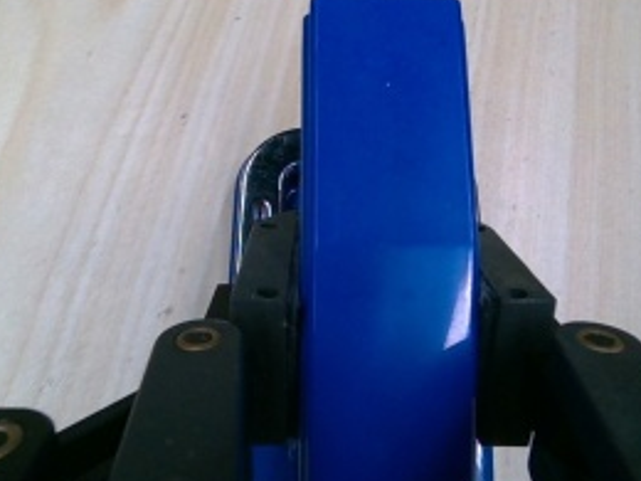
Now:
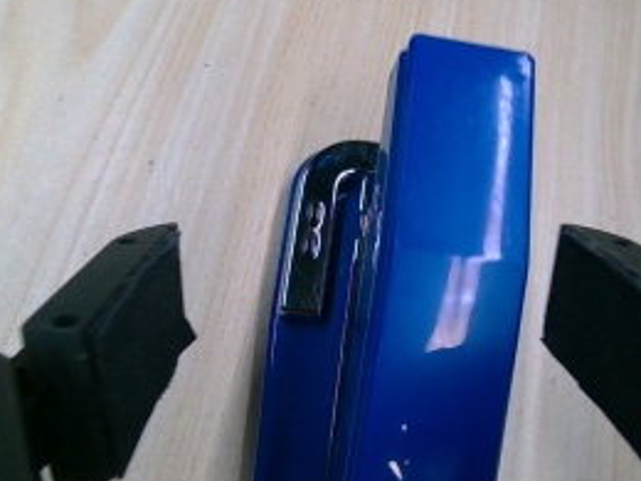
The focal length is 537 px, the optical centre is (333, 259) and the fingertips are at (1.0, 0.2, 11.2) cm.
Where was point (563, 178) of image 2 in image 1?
[609, 128]
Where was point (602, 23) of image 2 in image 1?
out of view
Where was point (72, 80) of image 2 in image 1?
[100, 35]
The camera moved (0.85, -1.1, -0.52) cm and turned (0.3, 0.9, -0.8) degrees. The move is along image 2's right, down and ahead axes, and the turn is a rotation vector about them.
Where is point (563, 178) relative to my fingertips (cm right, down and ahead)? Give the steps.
In image 1: (609, 128)
Lens distortion: small
Without the rotation = (609, 128) rotated by (-0.3, -0.9, 0.8) degrees = (600, 136)
Shift in y = 136 − 178 = -42 px
Pixels from centre = 136 − 259 = -123 px
Depth = (focal length × move down − pixels from centre × move ahead) ÷ shift = (537 × (-1.1) − (-123) × (-0.52)) ÷ (-42) = (-590.7 − 63.96) ÷ (-42) = -654.66 ÷ (-42) = 15.6 cm
Right of the camera = (x − centre x) × depth ÷ focal length = (563 − 333) × 15.6 ÷ 537 = 6.7 cm
Down from the camera = (y − centre y) × depth ÷ focal length = (178 − 259) × 15.6 ÷ 537 = -2.4 cm
From the fingertips = (right, down, depth) − fingertips = (6.7, -2.4, 15.6) − (1.0, 0.2, 11.2) = (5.7, -2.6, 4.4) cm
Between the fingers? no
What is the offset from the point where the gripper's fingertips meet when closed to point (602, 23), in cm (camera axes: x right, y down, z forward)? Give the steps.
In image 1: out of view, so can't triangulate
Depth ≈ 17.6 cm
Right of the camera = (x − centre x) × depth ÷ focal length = (602 − 333) × 17.6 ÷ 537 = 8.8 cm
Down from the camera = (y − centre y) × depth ÷ focal length = (23 − 259) × 17.6 ÷ 537 = -7.7 cm
From the fingertips = (right, down, depth) − fingertips = (8.8, -7.7, 17.6) − (1.0, 0.2, 11.2) = (7.8, -7.9, 6.4) cm
Between the fingers? no
